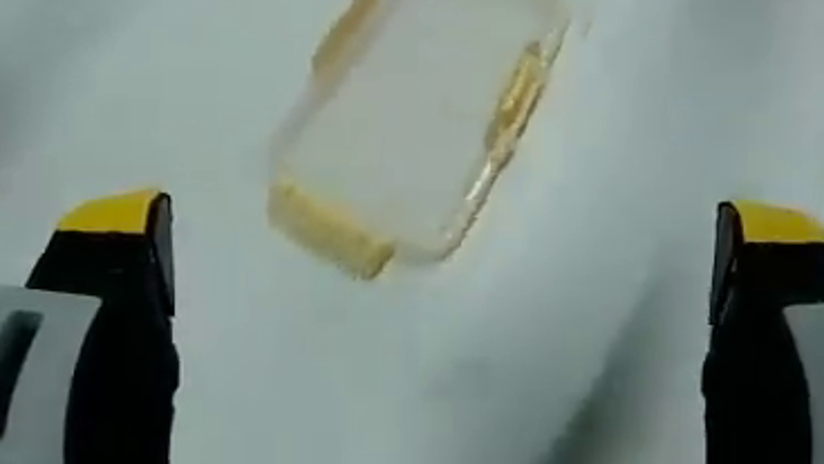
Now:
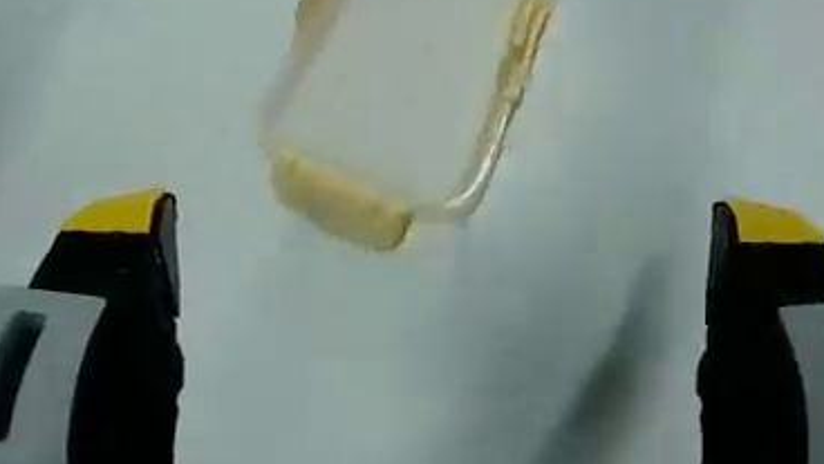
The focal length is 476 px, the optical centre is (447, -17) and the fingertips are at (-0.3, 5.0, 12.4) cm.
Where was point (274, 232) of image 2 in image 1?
[270, 249]
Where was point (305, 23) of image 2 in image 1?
[320, 70]
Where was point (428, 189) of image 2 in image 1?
[412, 231]
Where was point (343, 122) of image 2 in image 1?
[343, 161]
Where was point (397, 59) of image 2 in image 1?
[399, 112]
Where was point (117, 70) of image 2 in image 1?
[141, 85]
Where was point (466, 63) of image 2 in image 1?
[458, 124]
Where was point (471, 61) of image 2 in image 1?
[462, 123]
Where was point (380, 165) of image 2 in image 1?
[370, 205]
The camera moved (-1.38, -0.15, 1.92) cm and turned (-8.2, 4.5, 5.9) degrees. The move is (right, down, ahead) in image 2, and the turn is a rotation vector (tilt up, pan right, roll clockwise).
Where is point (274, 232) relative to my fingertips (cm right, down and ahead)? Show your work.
Same point in image 1: (270, 249)
Lens distortion: too large to triangulate
Estimated depth ~ 17.7 cm
Right of the camera ~ -7.6 cm
Down from the camera ~ 10.8 cm
From the fingertips = (right, down, depth) - fingertips = (-7.6, 10.8, 17.7) - (-0.3, 5.0, 12.4) = (-7.3, 5.8, 5.3) cm
Between the fingers? no
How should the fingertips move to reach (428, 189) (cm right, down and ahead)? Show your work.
Same point in image 1: (412, 231)
Lens distortion: too large to triangulate
Estimated depth ~ 18.4 cm
Right of the camera ~ -0.8 cm
Down from the camera ~ 8.5 cm
From the fingertips = (right, down, depth) - fingertips = (-0.8, 8.5, 18.4) - (-0.3, 5.0, 12.4) = (-0.5, 3.5, 6.0) cm
Between the fingers? no
